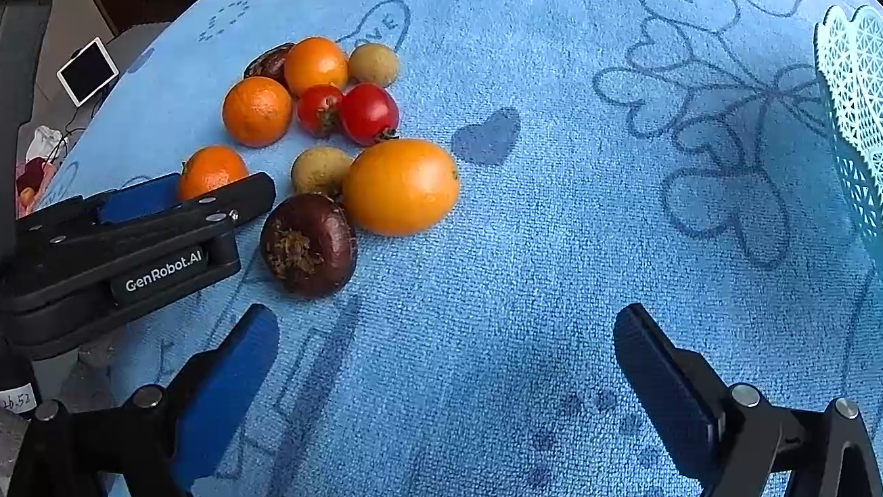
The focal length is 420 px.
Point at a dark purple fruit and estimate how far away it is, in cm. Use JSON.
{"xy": [308, 238], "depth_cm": 14.4}
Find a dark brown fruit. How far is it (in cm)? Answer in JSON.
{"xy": [270, 64], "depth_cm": 23.0}
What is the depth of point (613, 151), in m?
0.17
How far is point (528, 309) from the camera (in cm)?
13.7
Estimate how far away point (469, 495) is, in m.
0.10
